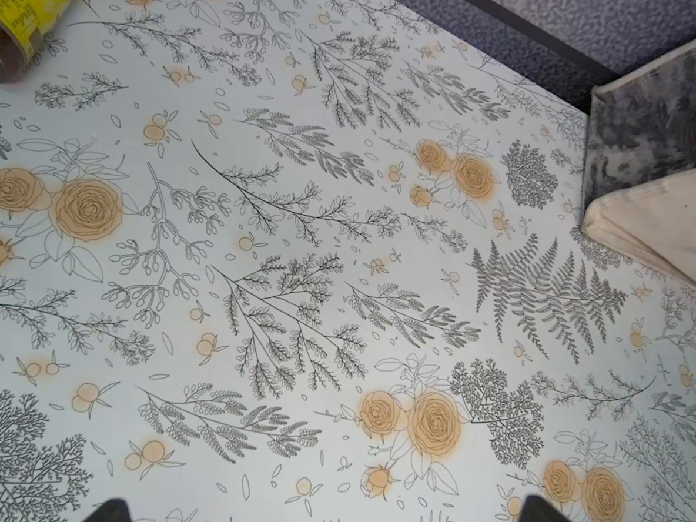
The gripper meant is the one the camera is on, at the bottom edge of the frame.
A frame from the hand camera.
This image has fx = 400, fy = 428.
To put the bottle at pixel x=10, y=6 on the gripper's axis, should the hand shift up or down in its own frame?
Up
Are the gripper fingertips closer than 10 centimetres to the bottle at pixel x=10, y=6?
No
